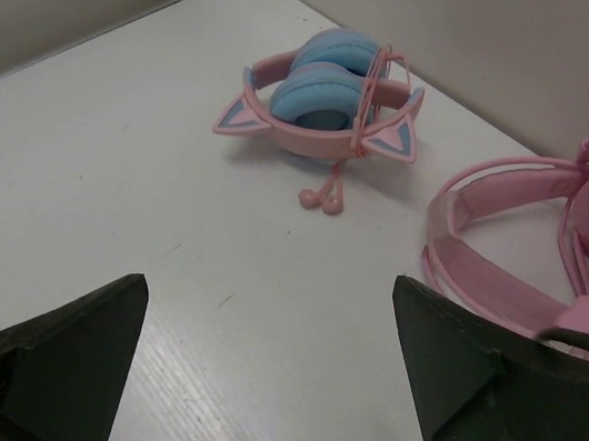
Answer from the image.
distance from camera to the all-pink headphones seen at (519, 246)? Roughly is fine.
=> 361 millimeters.
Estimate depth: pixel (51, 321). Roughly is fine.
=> 97 millimeters.
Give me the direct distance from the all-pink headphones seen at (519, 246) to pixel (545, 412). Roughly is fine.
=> 333 millimeters.
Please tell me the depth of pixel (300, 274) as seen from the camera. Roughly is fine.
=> 343 millimeters.
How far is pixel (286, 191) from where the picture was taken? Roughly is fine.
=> 388 millimeters.
